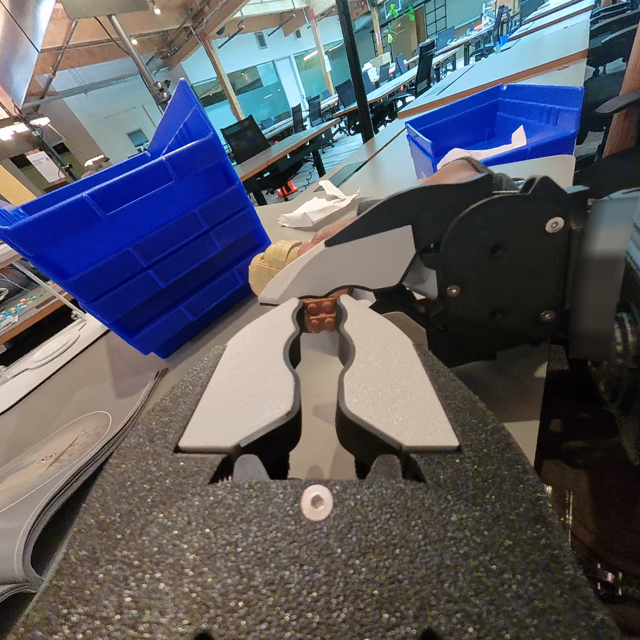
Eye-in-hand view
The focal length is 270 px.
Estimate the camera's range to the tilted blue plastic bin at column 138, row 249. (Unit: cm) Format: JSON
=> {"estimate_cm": 26.6}
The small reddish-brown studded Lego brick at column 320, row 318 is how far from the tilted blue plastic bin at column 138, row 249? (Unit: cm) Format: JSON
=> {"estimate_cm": 23.3}
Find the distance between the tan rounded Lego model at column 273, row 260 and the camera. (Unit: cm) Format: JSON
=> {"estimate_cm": 25.8}
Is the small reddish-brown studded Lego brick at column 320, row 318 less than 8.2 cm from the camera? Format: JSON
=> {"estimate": false}
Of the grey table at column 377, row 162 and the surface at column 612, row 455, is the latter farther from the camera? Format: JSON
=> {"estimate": false}
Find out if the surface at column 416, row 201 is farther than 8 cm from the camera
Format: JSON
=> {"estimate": true}
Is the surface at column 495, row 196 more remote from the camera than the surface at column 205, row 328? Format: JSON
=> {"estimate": false}
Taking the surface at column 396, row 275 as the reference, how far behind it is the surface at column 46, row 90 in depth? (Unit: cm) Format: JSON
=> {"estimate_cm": 474.9}
